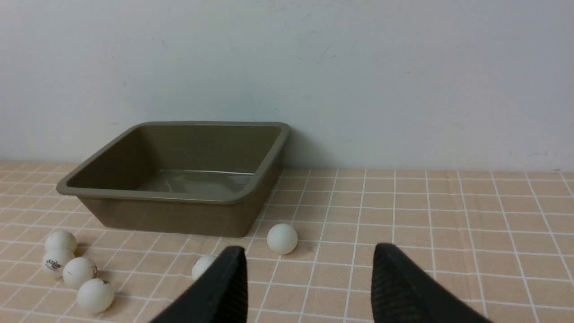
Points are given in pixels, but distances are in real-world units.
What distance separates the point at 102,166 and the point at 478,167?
597 mm

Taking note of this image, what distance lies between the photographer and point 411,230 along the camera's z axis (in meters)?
0.543

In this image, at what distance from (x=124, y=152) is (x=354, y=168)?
0.396 meters

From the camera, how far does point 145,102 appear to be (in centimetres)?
73.1

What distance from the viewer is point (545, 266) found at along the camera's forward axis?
0.465 m

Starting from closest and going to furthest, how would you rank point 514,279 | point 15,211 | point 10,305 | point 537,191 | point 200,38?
point 514,279
point 10,305
point 537,191
point 200,38
point 15,211

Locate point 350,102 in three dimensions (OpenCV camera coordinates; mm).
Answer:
(86, -104, 635)

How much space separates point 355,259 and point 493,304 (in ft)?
0.521

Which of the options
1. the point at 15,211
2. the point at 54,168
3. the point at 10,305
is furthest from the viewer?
the point at 54,168

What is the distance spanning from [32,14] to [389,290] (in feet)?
2.635

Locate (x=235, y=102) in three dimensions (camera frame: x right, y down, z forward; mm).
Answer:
(-101, -112, 688)

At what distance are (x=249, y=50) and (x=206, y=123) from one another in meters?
0.153

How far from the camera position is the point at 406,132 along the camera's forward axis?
0.639 metres

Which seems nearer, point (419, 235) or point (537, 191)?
point (419, 235)

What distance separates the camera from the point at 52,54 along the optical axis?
2.370 feet

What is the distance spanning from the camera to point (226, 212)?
0.527 metres

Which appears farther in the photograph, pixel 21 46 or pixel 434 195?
pixel 21 46

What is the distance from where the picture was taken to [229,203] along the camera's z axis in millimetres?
499

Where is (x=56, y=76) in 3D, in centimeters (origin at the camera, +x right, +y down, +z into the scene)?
(-43.7, -17.0, 74.7)

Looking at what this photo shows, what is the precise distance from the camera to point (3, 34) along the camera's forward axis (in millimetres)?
721

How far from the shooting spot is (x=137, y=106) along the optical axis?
0.740 metres

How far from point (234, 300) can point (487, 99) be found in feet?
1.899

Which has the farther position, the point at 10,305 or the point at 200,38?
the point at 200,38
